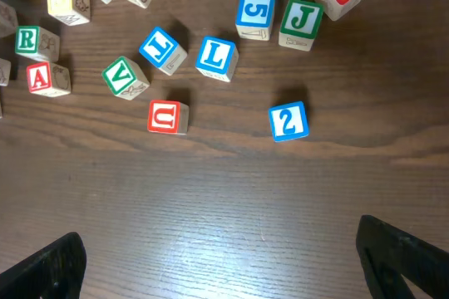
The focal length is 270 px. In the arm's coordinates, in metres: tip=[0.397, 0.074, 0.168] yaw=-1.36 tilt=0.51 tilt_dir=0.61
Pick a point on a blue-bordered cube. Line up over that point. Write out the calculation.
Blue-bordered cube: pixel (288, 120)
Spot straight below the gripper: (249, 190)
Gap right in the image ≈ 0.035 m
Gap up in the image ≈ 0.064 m
Image right, in the arm's axes = (cos(yaw), sin(yaw)) = (cos(-1.36), sin(-1.36)) = (0.209, -0.978)
Image up, in the arm's axes = (-sin(yaw), cos(yaw)) = (0.978, 0.209)
Move = gap right · image right + gap up · image up = 0.035 · (0.209, -0.978) + 0.064 · (0.978, 0.209) = (0.070, -0.021) m
New position = tip + move = (0.397, 0.074) + (0.070, -0.021) = (0.467, 0.053) m
Distance to move = √(0.070² + (-0.021)²) = 0.073 m
Lined up before moving (within 0.02 m)? 0.073 ≥ 0.02, so no
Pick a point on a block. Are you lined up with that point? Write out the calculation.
Block: pixel (162, 51)
Spot straight below the gripper: (249, 190)
Gap right in the image ≈ -0.078 m
Gap up in the image ≈ 0.132 m
Image right, in the arm's axes = (cos(yaw), sin(yaw)) = (cos(-1.36), sin(-1.36)) = (0.209, -0.978)
Image up, in the arm's axes = (-sin(yaw), cos(yaw)) = (0.978, 0.209)
Move = gap right · image right + gap up · image up = -0.078 · (0.209, -0.978) + 0.132 · (0.978, 0.209) = (0.113, 0.104) m
New position = tip + move = (0.397, 0.074) + (0.113, 0.104) = (0.510, 0.178) m
Distance to move = √(0.113² + 0.104²) = 0.154 m
Lined up (within 0.02 m)? 0.154 ≥ 0.02, so no
